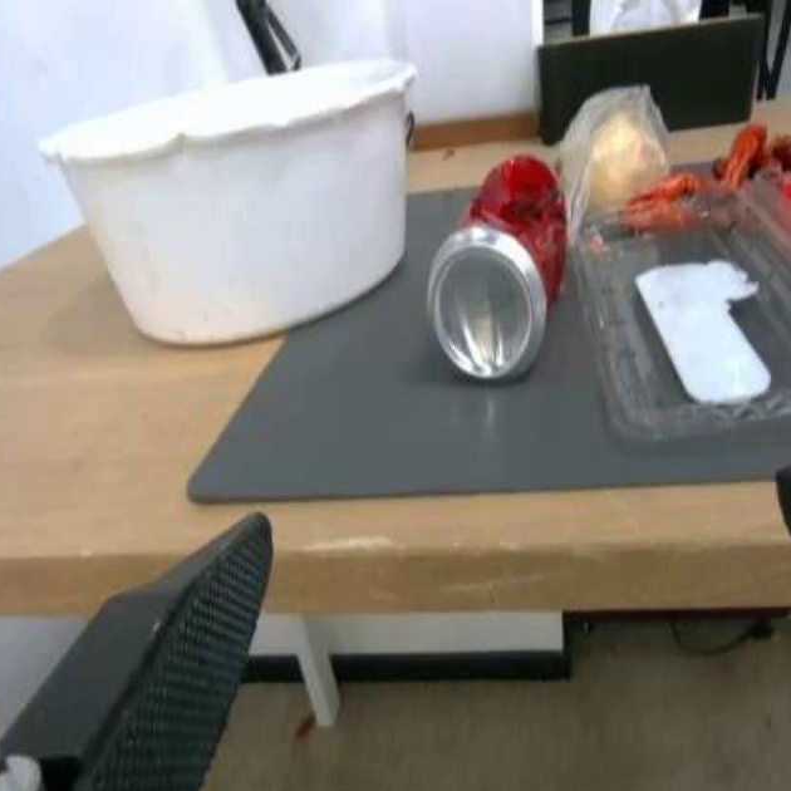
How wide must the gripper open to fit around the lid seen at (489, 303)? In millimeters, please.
About 54 mm.
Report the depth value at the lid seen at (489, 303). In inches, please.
About 11 in.
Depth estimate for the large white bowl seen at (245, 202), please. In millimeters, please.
About 328 mm.
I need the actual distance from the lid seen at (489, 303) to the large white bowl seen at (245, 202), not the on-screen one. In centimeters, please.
About 15 cm.
